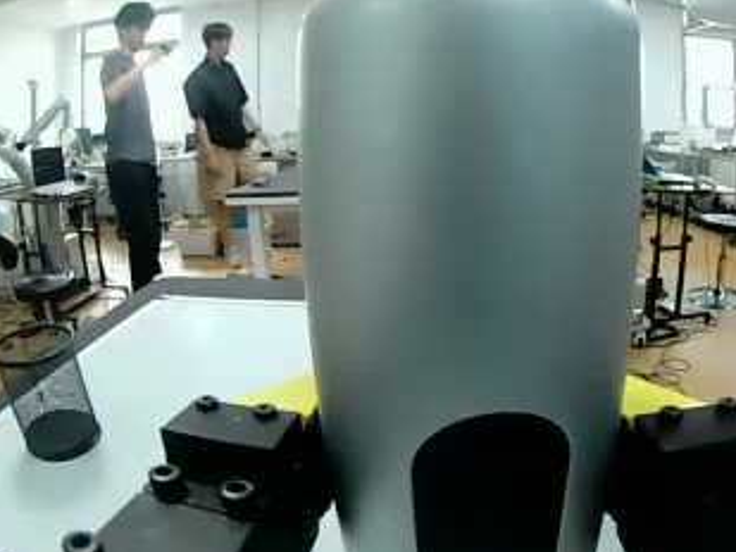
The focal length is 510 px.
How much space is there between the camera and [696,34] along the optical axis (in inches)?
154.59

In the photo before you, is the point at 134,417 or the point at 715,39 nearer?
the point at 134,417

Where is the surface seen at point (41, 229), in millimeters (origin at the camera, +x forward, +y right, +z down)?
(2724, -2108, -184)

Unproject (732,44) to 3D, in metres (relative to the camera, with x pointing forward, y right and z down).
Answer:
(3.832, 3.763, -2.361)

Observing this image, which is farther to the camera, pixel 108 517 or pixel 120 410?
pixel 120 410

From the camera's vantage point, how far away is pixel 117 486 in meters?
0.339

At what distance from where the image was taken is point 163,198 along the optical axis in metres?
4.924

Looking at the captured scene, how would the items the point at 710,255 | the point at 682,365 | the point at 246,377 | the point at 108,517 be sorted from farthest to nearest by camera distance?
the point at 710,255
the point at 682,365
the point at 246,377
the point at 108,517

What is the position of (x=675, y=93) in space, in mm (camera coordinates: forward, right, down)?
(4196, 3106, -1813)

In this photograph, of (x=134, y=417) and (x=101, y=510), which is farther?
(x=134, y=417)

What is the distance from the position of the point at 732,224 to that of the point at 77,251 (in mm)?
4145

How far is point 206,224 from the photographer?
404.0 centimetres

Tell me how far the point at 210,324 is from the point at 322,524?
1.338ft

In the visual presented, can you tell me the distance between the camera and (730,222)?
7.213 ft

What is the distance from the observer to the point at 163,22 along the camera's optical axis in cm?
511.1

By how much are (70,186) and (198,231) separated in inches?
59.28

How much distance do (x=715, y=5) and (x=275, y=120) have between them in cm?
524.4

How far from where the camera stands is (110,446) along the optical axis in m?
0.390

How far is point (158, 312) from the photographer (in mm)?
709

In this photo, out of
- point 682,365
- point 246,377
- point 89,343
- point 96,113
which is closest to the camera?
point 246,377

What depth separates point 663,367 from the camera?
1.801 metres

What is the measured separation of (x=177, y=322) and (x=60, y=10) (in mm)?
5781

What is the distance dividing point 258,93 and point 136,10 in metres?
3.113
